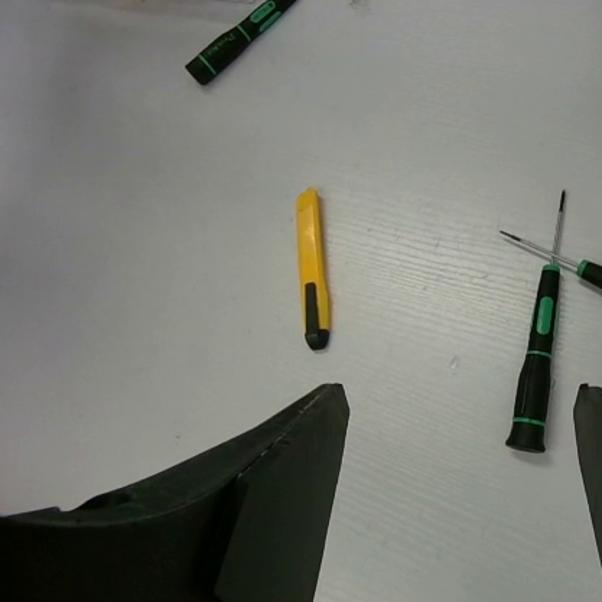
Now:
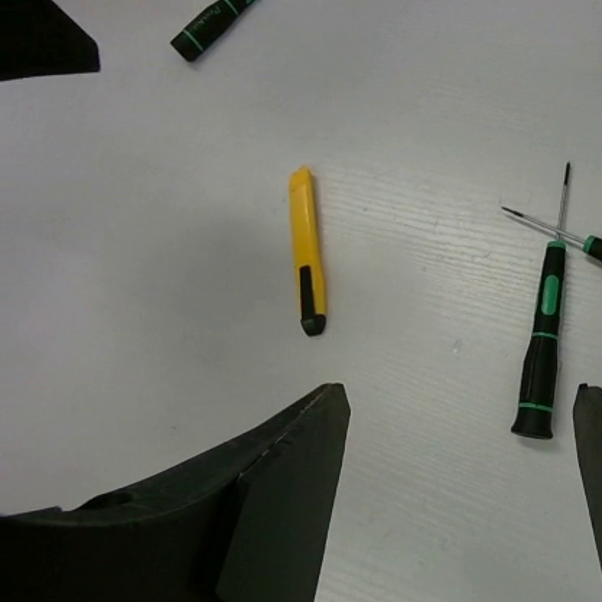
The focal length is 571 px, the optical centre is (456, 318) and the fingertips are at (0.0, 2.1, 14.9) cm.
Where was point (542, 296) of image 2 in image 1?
[536, 316]
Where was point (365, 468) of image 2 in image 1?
[364, 478]
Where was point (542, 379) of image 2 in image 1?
[535, 395]
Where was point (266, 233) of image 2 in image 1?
[272, 251]
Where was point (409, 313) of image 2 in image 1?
[409, 330]
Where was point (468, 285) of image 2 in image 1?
[466, 304]
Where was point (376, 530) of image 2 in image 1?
[373, 538]
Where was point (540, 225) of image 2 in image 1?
[536, 249]
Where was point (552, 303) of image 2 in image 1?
[546, 323]
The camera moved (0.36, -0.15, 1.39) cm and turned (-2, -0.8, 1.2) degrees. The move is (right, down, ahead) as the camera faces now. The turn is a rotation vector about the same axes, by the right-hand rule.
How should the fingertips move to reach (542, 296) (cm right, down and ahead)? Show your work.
Same point in image 1: (536, 316)
Lens distortion: small
With the camera's turn undone = (536, 316) rotated by (2, 0.8, -1.2) degrees = (544, 294)
Disparity in x = 544 − 542 = 2 px, too small to triangulate
Estimated depth ≈ 27.5 cm
Right of the camera = (x − centre x) × depth / focal length = (542 − 456) × 27.5 / 571 = 4.1 cm
Down from the camera = (y − centre y) × depth / focal length = (296 − 318) × 27.5 / 571 = -1.1 cm
From the fingertips = (right, down, depth) − fingertips = (4.1, -1.1, 27.5) − (0.0, 2.1, 14.9) = (4.1, -3.2, 12.6) cm
Would closing now pinch that exact spot? no
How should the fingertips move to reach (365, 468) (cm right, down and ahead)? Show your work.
Same point in image 1: (364, 478)
Lens distortion: small
With the camera's turn undone = (364, 478) rotated by (2, 0.8, -1.2) degrees = (376, 458)
Disparity in x = 376 − 365 = 11 px
Pixels from centre = 376 − 456 = -80 px
Depth = (focal length × move right − pixels from centre × move ahead) / disparity = (571 × 0.36 − (-80) × 1.39) / 11 = (205.56 − (-111.2)) / 11 = 316.76 / 11 = 28.8 cm
Right of the camera = (x − centre x) × depth / focal length = (365 − 456) × 28.8 / 571 = -4.6 cm
Down from the camera = (y − centre y) × depth / focal length = (468 − 318) × 28.8 / 571 = 7.6 cm
From the fingertips = (right, down, depth) − fingertips = (-4.6, 7.6, 28.8) − (0.0, 2.1, 14.9) = (-4.6, 5.5, 13.9) cm
Would closing now pinch that exact spot? no
